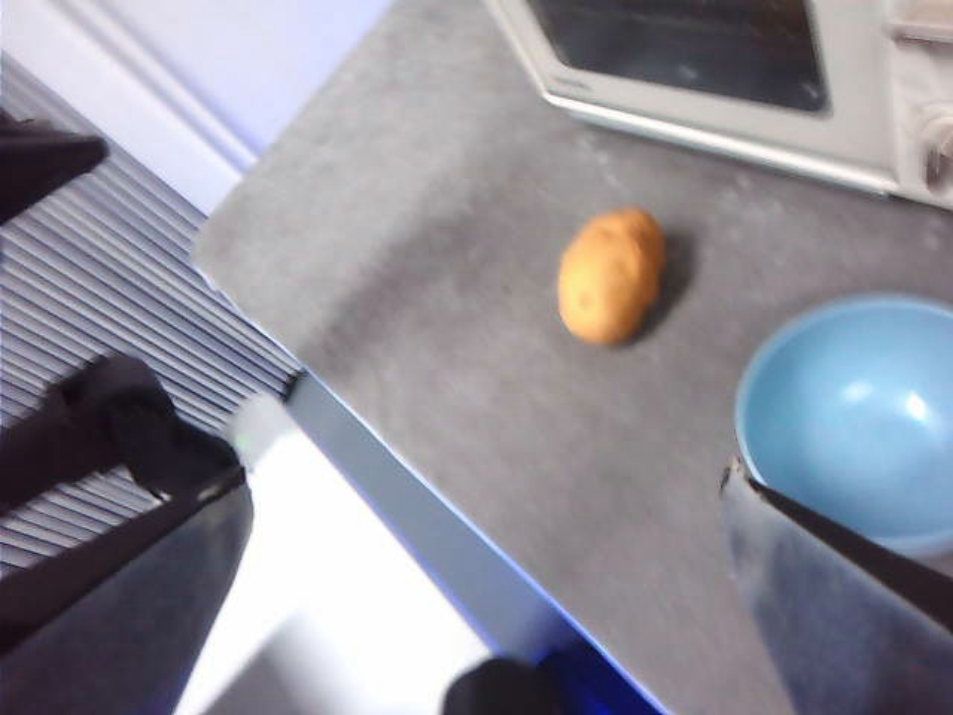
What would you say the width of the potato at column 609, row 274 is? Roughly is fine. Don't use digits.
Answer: seven centimetres
